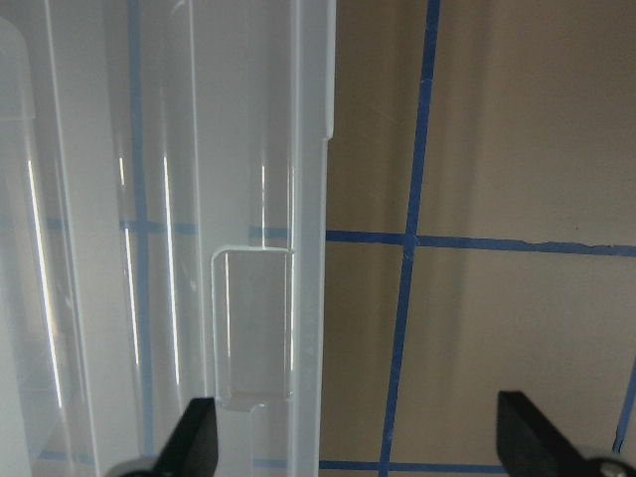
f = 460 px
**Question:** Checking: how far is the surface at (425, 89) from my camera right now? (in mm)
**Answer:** 382 mm

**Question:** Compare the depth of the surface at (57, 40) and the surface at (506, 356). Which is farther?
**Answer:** The surface at (506, 356)

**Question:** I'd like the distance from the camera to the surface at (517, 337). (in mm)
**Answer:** 439 mm

